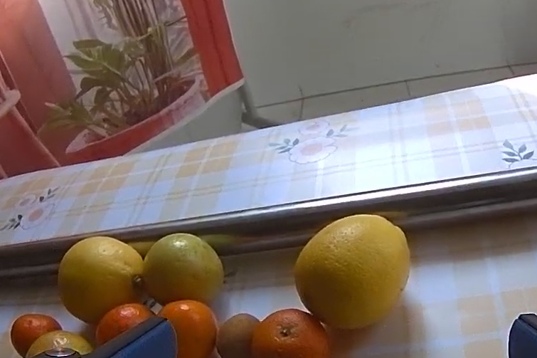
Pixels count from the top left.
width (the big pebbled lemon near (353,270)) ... 5.1cm
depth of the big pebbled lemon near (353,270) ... 24.4cm
